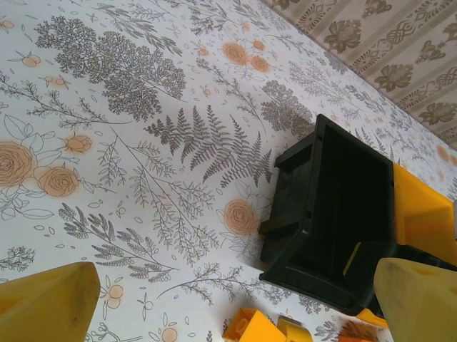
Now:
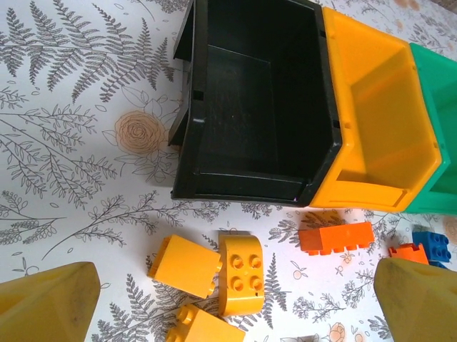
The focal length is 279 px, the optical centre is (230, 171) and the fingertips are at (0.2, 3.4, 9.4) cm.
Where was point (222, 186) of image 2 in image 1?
[298, 280]
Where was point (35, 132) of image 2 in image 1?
[175, 198]
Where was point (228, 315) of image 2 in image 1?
out of view
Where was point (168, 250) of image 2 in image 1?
[251, 323]
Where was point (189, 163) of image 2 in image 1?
[286, 258]
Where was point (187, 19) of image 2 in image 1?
[303, 148]
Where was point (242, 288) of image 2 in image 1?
out of view
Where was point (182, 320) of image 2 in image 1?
out of view
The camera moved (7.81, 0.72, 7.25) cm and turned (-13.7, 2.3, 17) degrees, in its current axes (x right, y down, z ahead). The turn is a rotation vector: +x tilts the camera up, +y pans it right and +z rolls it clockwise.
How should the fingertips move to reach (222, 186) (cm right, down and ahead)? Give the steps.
Match in image 1: (298, 280)
Lens distortion: small
Corrected for the turn = (298, 280) rotated by (13.7, -2.3, -17) degrees = (301, 188)
Shift in x = 301 − 222 = 79 px
Pixels from centre = 301 − 230 = 71 px
Depth = (focal length × move right − pixels from centre × move ahead) ÷ shift = (279 × 7.81 − 71 × 7.25) ÷ 79 = (2178.99 − 514.75) ÷ 79 = 1664.24 ÷ 79 = 21.1 cm
Right of the camera = (x − centre x) × depth ÷ focal length = (222 − 230) × 21.1 ÷ 279 = -0.6 cm
Down from the camera = (y − centre y) × depth ÷ focal length = (186 − 171) × 21.1 ÷ 279 = 1.1 cm
From the fingertips = (right, down, depth) − fingertips = (-0.6, 1.1, 21.1) − (0.2, 3.4, 9.4) = (-0.8, -2.3, 11.7) cm
Would the fingertips close on that exact spot? no
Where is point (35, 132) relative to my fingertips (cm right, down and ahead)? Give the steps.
Match in image 1: (175, 198)
Lens distortion: small
Corrected for the turn = (175, 198) rotated by (13.7, -2.3, -17) degrees = (164, 149)
Shift in x = 164 − 35 = 129 px
Pixels from centre = 164 − 230 = -66 px
Depth = (focal length × move right − pixels from centre × move ahead) ÷ shift = (279 × 7.81 − (-66) × 7.25) ÷ 129 = (2178.99 − (-478.5)) ÷ 129 = 2657.49 ÷ 129 = 20.6 cm
Right of the camera ≈ -14.6 cm
Down from the camera ≈ -2.9 cm
From the fingertips = (right, down, depth) − fingertips = (-14.6, -2.9, 20.6) − (0.2, 3.4, 9.4) = (-14.8, -6.3, 11.2) cm
Would the fingertips close on that exact spot? no
